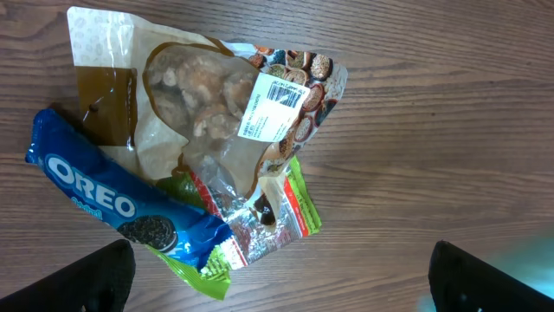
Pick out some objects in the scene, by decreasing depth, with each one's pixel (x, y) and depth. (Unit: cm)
- green red snack packet: [299, 218]; 30.1 cm
- brown clear plastic pouch: [157, 100]; 23.1 cm
- blue Oreo cookie package: [140, 211]; 21.9 cm

